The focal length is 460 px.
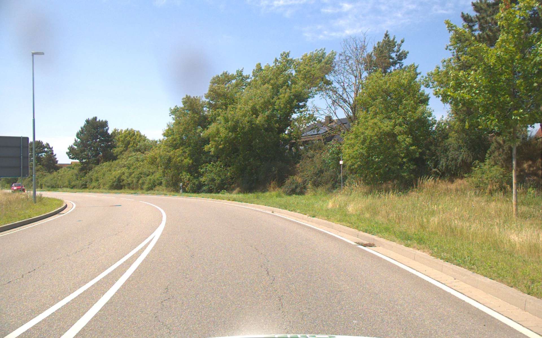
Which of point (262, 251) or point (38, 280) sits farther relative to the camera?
point (262, 251)

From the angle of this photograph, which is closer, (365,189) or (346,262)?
(346,262)

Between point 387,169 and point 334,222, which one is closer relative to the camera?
point 334,222

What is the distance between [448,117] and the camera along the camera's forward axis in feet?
90.5

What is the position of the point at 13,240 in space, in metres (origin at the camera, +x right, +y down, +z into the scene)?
(-6.85, 1.84, 11.91)

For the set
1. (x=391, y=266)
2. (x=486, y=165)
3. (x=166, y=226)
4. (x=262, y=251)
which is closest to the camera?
(x=391, y=266)

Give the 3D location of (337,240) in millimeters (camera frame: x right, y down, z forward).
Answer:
(1417, 1615, 10361)

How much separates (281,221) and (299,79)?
1042 inches

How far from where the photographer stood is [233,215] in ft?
56.7

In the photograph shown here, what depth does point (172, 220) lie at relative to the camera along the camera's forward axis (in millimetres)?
15067

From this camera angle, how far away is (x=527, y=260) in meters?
7.54

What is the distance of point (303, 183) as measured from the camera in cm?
3251

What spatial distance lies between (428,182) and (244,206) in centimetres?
965

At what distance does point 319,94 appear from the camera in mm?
32518

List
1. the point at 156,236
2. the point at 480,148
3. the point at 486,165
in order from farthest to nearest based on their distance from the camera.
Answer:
the point at 480,148 → the point at 486,165 → the point at 156,236

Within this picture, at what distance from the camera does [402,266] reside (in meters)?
7.30

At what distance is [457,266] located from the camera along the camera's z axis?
22.2 feet

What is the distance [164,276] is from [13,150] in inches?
1355

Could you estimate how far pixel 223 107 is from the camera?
40.2 m

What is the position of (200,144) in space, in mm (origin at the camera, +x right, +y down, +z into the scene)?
(-7574, -2053, 46051)

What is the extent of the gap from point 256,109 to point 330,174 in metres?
10.2

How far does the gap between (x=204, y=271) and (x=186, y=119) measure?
45489 mm

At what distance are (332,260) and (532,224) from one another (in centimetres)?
497
